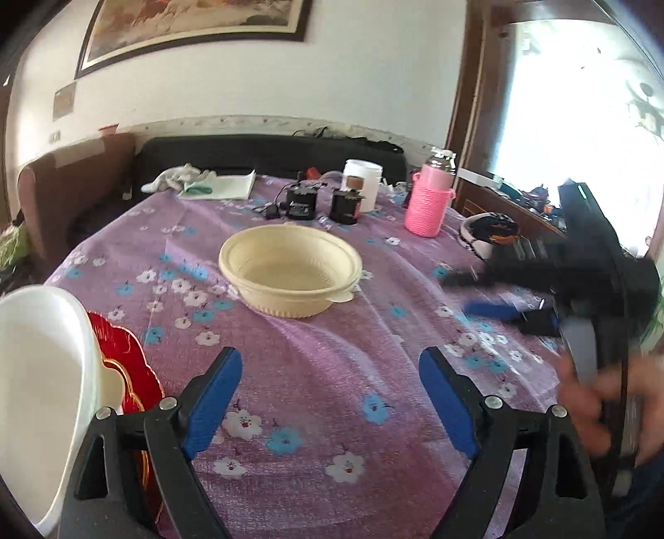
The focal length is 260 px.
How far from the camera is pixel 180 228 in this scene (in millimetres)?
372

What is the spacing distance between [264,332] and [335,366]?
72 mm

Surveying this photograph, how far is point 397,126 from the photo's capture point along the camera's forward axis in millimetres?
1607

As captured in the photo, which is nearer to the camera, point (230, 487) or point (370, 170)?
point (230, 487)

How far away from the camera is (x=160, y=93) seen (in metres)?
1.11

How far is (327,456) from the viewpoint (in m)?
0.14

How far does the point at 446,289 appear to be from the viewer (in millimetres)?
335

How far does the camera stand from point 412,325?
266 mm

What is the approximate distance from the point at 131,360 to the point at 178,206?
0.43 metres

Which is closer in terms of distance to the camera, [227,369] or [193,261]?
[227,369]

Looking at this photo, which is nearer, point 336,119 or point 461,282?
point 461,282

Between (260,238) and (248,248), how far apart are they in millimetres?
20

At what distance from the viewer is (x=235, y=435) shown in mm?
138

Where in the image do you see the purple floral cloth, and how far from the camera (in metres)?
[340,373], 0.195 metres

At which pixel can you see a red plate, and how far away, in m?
(124, 365), 0.122 m

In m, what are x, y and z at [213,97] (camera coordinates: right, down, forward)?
(-0.785, -1.221, 1.257)

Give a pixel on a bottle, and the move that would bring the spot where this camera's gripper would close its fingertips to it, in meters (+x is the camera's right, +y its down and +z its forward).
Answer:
(429, 203), offset (0.198, -0.185, 0.337)

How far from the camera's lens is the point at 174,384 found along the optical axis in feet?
0.52

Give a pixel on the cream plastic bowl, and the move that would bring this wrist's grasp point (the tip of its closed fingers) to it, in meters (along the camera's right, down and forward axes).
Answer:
[288,272], offset (-0.051, -0.043, 0.176)

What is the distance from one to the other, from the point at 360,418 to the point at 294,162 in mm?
1520

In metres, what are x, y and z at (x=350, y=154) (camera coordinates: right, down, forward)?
(0.125, -0.790, 1.476)

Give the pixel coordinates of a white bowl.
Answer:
(45, 385)
